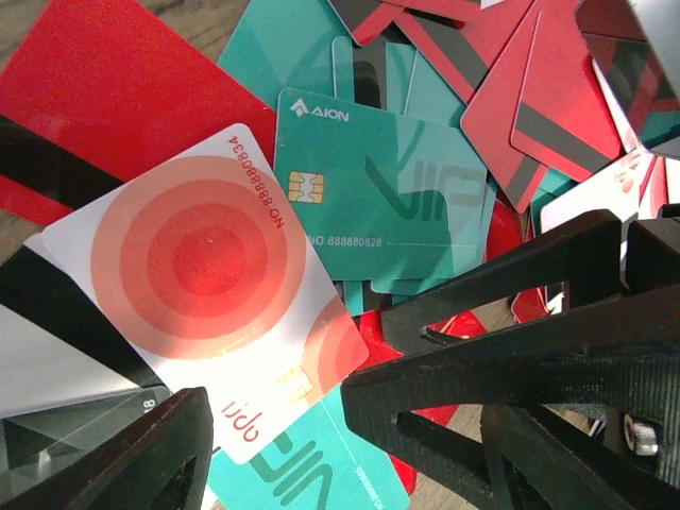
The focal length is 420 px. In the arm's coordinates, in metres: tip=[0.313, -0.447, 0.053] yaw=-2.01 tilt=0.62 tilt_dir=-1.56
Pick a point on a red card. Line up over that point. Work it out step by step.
Red card: at (96, 96)
Going straight down, the gripper lands at: (278, 354)
Offset right in the image ≈ -0.041 m
Offset up in the image ≈ 0.071 m
Image right, in the arm's axes = (cos(yaw), sin(yaw)) = (cos(-2.01), sin(-2.01)) = (-0.425, -0.905)
Image up, in the arm's axes = (-sin(yaw), cos(yaw)) = (0.905, -0.425)
Move = offset right × image right + offset up × image up = -0.041 × (-0.425, -0.905) + 0.071 × (0.905, -0.425) = (0.082, 0.007) m
New position = tip + move = (0.313, -0.447) + (0.082, 0.007) = (0.395, -0.440) m
Length of the move = √(0.082² + 0.007²) = 0.082 m
Already lined up (within 0.02 m)? 0.082 ≥ 0.02, so no
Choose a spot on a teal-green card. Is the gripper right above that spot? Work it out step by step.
Teal-green card: at (393, 191)
Going straight down, the gripper lands at: (278, 354)
Offset right in the image ≈ 0.041 m
Offset up in the image ≈ 0.048 m
Image right, in the arm's axes = (cos(yaw), sin(yaw)) = (cos(-2.01), sin(-2.01)) = (-0.425, -0.905)
Image up, in the arm's axes = (-sin(yaw), cos(yaw)) = (0.905, -0.425)
Move = offset right × image right + offset up × image up = 0.041 × (-0.425, -0.905) + 0.048 × (0.905, -0.425) = (0.026, -0.058) m
New position = tip + move = (0.313, -0.447) + (0.026, -0.058) = (0.339, -0.505) m
Length of the move = √(0.026² + (-0.058)²) = 0.064 m
Lined up (within 0.02 m)? 0.064 ≥ 0.02, so no
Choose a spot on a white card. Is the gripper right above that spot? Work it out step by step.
White card: at (202, 266)
Going straight down, the gripper lands at: (278, 354)
Offset right in the image ≈ -0.021 m
Offset up in the image ≈ 0.030 m
Image right, in the arm's axes = (cos(yaw), sin(yaw)) = (cos(-2.01), sin(-2.01)) = (-0.425, -0.905)
Image up, in the arm's axes = (-sin(yaw), cos(yaw)) = (0.905, -0.425)
Move = offset right × image right + offset up × image up = -0.021 × (-0.425, -0.905) + 0.030 × (0.905, -0.425) = (0.036, 0.006) m
New position = tip + move = (0.313, -0.447) + (0.036, 0.006) = (0.349, -0.441) m
Length of the move = √(0.036² + 0.006²) = 0.036 m
Lined up (within 0.02 m)? 0.036 ≥ 0.02, so no
